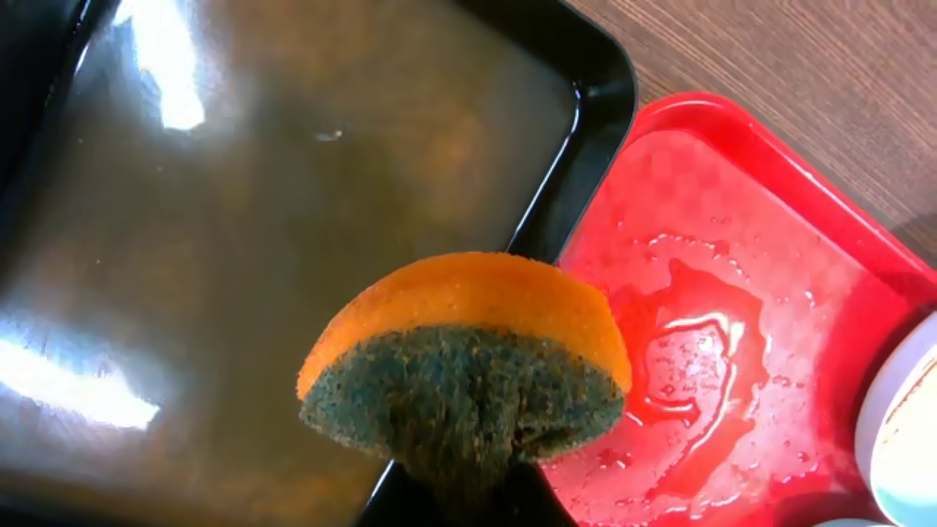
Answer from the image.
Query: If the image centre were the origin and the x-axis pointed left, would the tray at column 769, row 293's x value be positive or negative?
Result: Negative
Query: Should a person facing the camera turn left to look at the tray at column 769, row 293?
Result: Yes
